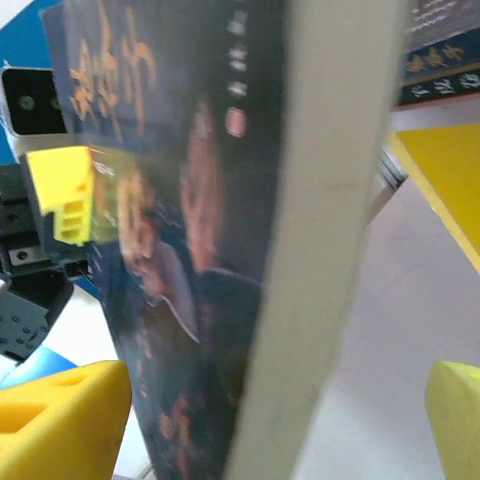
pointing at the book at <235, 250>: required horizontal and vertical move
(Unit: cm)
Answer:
left: 0.8 centimetres, up: 4.0 centimetres
